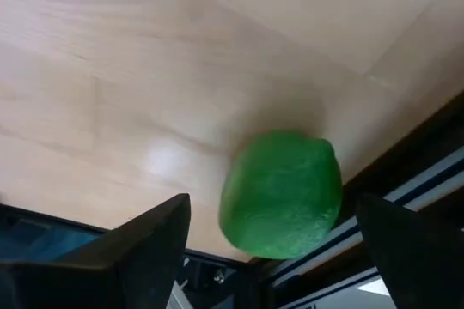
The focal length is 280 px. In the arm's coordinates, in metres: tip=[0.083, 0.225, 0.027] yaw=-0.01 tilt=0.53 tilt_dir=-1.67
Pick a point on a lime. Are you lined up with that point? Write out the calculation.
Lime: pixel (281, 193)
Where the gripper would land: (272, 203)
Gap right in the image ≈ 0.003 m
Gap up in the image ≈ 0.010 m
Image right, in the arm's axes = (cos(yaw), sin(yaw)) = (cos(-0.01), sin(-0.01)) = (1.000, -0.010)
Image up, in the arm's axes = (-sin(yaw), cos(yaw)) = (0.010, 1.000)
Move = gap right × image right + gap up × image up = 0.003 × (1.000, -0.010) + 0.010 × (0.010, 1.000) = (0.003, 0.010) m
Goal = tip + move = (0.083, 0.225) + (0.003, 0.010) = (0.086, 0.235) m
Length of the move = √(0.003² + 0.010²) = 0.010 m
Lined up (within 0.02 m)? 0.010 < 0.02, so yes
